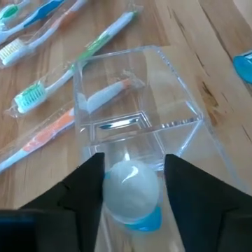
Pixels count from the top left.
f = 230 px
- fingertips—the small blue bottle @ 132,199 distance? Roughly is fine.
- About 0.03 meters from the small blue bottle @ 132,199.
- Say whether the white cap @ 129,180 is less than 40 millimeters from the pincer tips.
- yes
